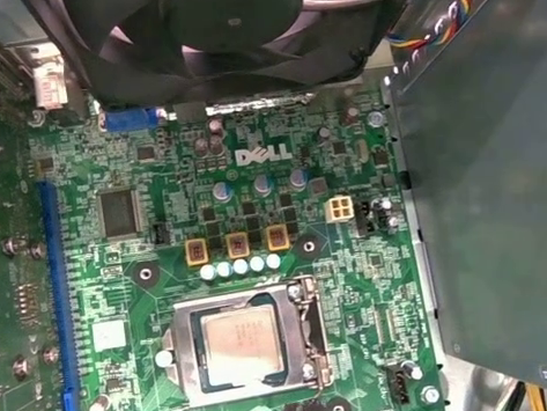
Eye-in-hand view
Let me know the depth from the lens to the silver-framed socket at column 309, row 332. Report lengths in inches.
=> Roughly 8.1 inches
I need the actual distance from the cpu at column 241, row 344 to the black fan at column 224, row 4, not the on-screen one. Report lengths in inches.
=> Roughly 5.4 inches
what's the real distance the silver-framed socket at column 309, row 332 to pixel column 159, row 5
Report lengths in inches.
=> Roughly 5.7 inches
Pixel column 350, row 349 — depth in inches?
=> Roughly 8.2 inches
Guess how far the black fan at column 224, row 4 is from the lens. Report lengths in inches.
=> Roughly 4.6 inches
